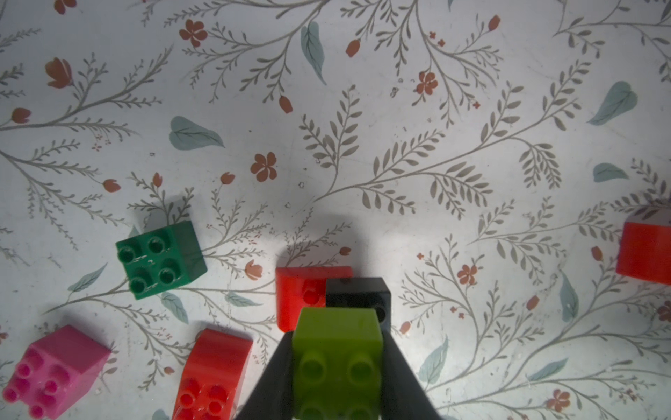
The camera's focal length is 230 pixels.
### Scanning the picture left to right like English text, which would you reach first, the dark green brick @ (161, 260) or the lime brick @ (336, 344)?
the dark green brick

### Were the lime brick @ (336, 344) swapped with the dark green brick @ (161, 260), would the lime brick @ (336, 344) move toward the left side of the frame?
yes

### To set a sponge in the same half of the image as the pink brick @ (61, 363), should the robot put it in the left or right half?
left

